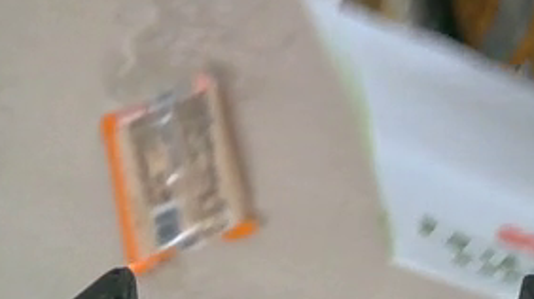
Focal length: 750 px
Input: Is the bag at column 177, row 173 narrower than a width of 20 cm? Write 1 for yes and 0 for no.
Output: 1
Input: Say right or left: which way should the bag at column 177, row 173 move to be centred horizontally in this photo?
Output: right
